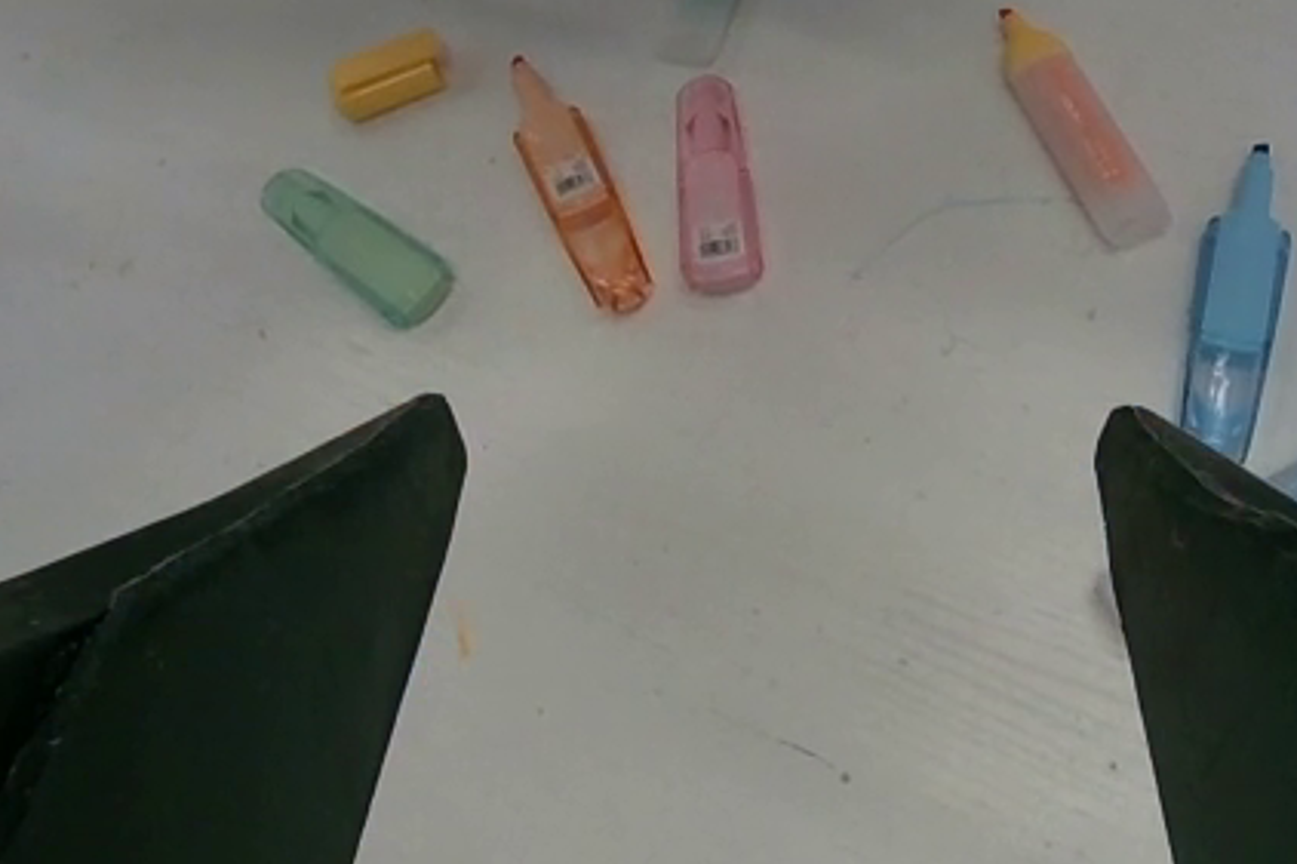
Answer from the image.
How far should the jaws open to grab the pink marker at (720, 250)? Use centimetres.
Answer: Just about 2.5 cm.
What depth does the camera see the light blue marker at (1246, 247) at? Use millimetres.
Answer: Around 376 mm.
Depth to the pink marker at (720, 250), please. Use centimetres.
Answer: That's 39.6 cm.
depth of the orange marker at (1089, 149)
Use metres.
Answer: I'd say 0.399 m.
